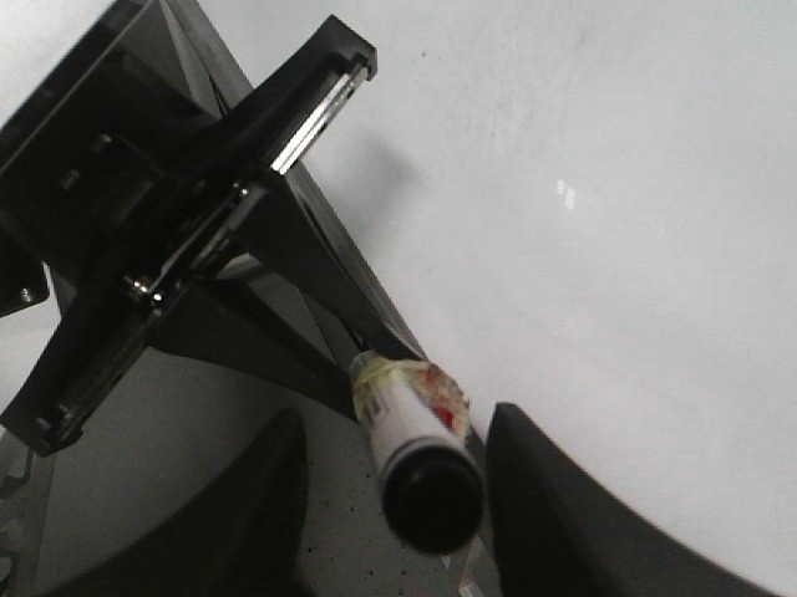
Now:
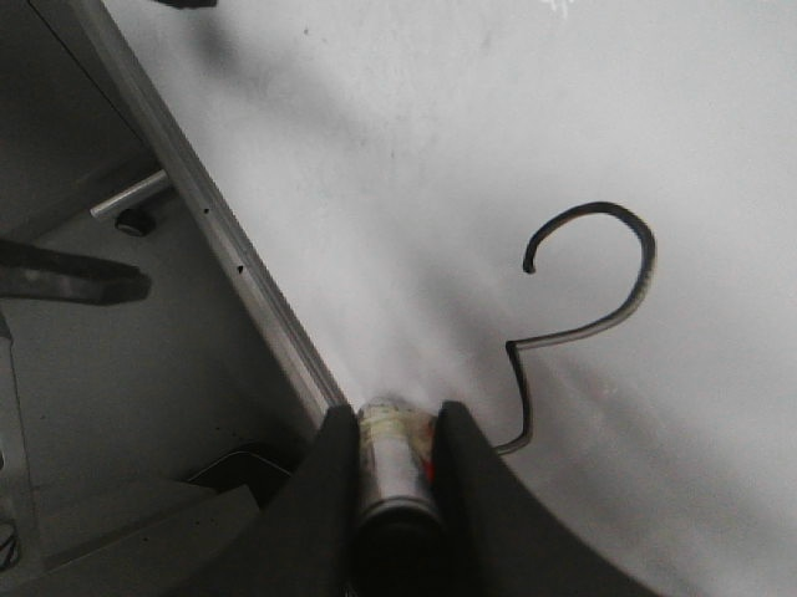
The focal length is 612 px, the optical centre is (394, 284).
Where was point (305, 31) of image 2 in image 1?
[423, 54]
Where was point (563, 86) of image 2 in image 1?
[646, 61]
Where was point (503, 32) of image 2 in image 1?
[596, 32]
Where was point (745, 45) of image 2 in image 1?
[790, 14]
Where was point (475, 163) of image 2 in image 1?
[567, 130]
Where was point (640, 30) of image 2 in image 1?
[708, 15]
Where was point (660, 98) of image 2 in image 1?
[726, 59]
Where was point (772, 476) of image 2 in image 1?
out of view
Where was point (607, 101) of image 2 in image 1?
[682, 67]
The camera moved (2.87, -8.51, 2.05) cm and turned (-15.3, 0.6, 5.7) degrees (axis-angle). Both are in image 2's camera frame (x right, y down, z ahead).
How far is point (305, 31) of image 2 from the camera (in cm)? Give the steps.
Match in image 1: (423, 54)
Lens distortion: small
With the camera's turn undone = (423, 54) rotated by (15.3, -0.6, -5.7) degrees = (385, -160)
Parallax in y = -160 - 31 = -191 px
Pixels from centre = -160 - 284 = -444 px
Depth = (focal length · move down - pixels from centre · move ahead) / parallax = (612 · (-8.51) - (-444) · 2.05) / (-191) = (-5208.12 - (-910.2)) / (-191) = -4297.92 / (-191) = 22.5 cm
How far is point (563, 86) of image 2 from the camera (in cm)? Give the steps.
Match in image 1: (646, 61)
Lens distortion: small
With the camera's turn undone = (646, 61) rotated by (15.3, -0.6, -5.7) degrees = (642, -177)
Parallax in y = -177 - 86 = -263 px
Pixels from centre = -177 - 284 = -461 px
Depth = (focal length · move down - pixels from centre · move ahead) / parallax = (612 · (-8.51) - (-461) · 2.05) / (-263) = (-5208.12 - (-945.05)) / (-263) = -4263.07 / (-263) = 16.2 cm
